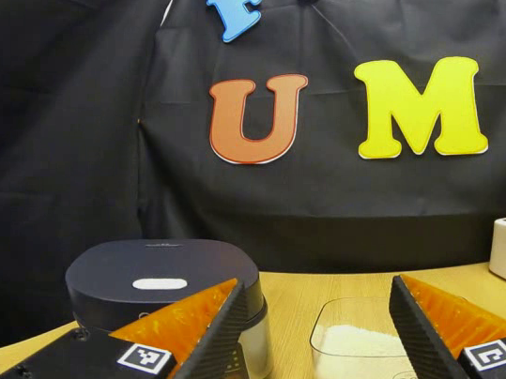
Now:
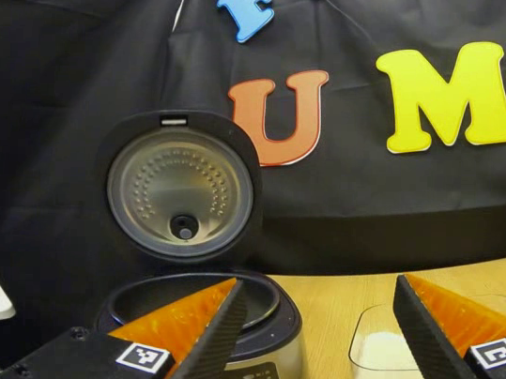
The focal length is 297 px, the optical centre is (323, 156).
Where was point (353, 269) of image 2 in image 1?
[318, 268]
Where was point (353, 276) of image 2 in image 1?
[320, 274]
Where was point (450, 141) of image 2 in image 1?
[419, 150]
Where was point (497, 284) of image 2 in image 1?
[457, 289]
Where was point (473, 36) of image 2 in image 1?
[451, 50]
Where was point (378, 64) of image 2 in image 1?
[356, 72]
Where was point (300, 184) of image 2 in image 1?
[273, 183]
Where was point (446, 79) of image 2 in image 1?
[420, 90]
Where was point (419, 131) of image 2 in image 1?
[390, 139]
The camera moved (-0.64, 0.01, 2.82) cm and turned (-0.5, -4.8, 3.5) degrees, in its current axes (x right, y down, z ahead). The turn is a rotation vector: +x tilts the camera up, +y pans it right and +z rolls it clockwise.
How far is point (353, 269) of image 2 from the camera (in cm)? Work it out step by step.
Match in image 1: (318, 268)
Lens distortion: too large to triangulate
Depth ≈ 73.5 cm
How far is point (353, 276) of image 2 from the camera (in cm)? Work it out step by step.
Match in image 1: (320, 274)
Lens distortion: too large to triangulate
Depth ≈ 72.1 cm
